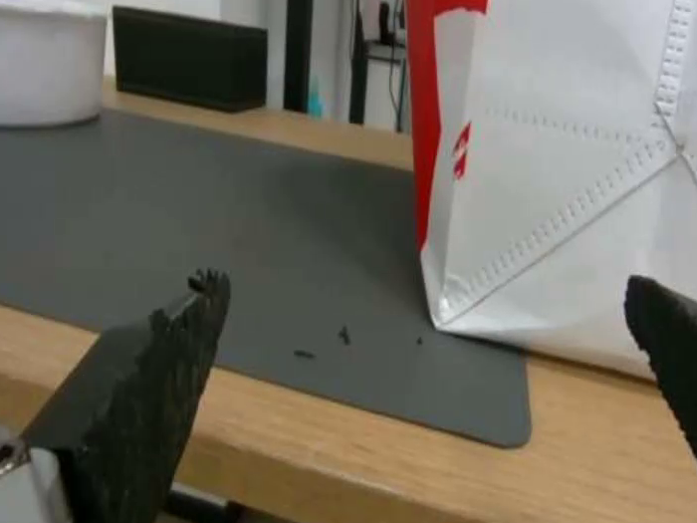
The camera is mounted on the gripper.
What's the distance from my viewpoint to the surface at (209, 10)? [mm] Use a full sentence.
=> The camera is separated from the surface at (209, 10) by 873 mm.
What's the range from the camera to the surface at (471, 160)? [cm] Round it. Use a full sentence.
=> The surface at (471, 160) is at a depth of 25 cm.
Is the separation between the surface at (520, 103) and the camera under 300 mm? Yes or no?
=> Yes.
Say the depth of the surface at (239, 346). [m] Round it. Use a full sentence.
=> Seen from the camera, the surface at (239, 346) lies at a depth of 0.25 m.
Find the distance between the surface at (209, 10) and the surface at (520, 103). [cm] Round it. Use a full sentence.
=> Measured in 3D, the distance from the surface at (209, 10) to the surface at (520, 103) is 76 cm.
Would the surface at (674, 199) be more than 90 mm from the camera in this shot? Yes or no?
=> Yes.
